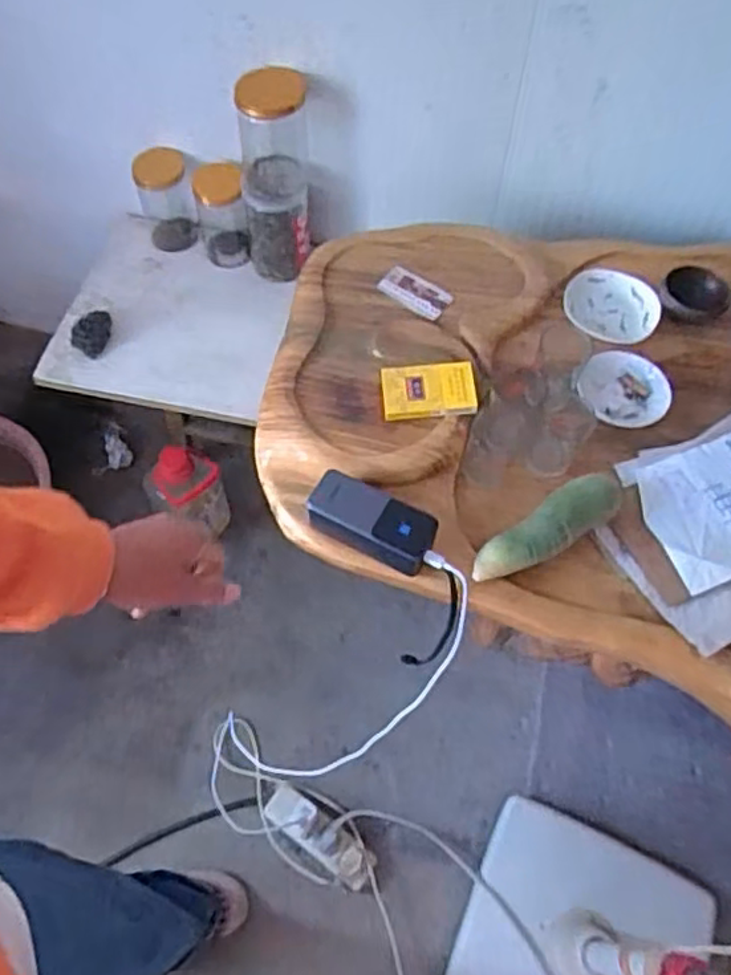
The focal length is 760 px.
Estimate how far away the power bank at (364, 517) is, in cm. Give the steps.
Opposite edges: (311, 491), (430, 551)
Physical size ≈ 13.8 cm
Size in the image = √((430 - 311)² + (551 - 491)²) = 133 px
Distance from the camera = focal length × physical size / size in the image = 760 × 13.8 / 133 = 78.9 cm
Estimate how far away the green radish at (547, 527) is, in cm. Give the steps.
Opposite edges: (472, 579), (620, 480)
Physical size ≈ 18.5 cm
Size in the image = √((620 - 472)² + (579 - 480)²) = 178 px
Distance from the camera = focal length × physical size / size in the image = 760 × 18.5 / 178 = 79.0 cm
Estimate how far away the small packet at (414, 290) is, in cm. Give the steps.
Opposite edges: (383, 275), (445, 311)
Physical size ≈ 9.1 cm
Size in the image = √((445 - 383)² + (311 - 275)²) = 72 px
Distance from the camera = focal length × physical size / size in the image = 760 × 9.1 / 72 = 96.1 cm
